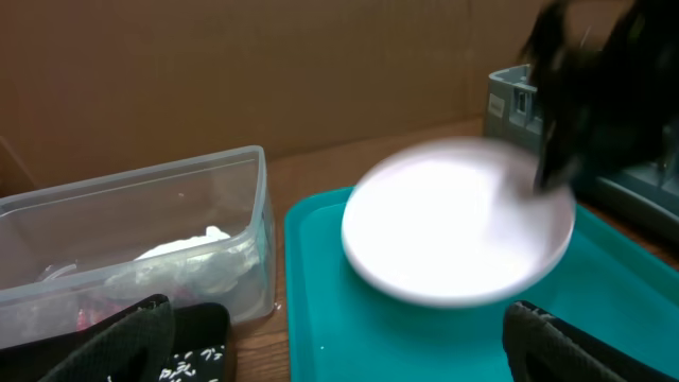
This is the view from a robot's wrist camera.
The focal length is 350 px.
Comparing point column 562, row 120 with point column 226, row 18, the object at greater depth is point column 226, row 18.
As for point column 484, row 246 and point column 612, row 139, the farther away is point column 484, row 246.
From the lens, point column 163, row 341 is about 9.1 cm away.
Relative to the camera, point column 591, row 248 sits at a depth of 31.4 cm.
Seen from the camera, point column 490, row 101 lies at a depth of 49.7 cm.
From point column 562, row 120 to point column 490, row 101 it is 30.7 cm.
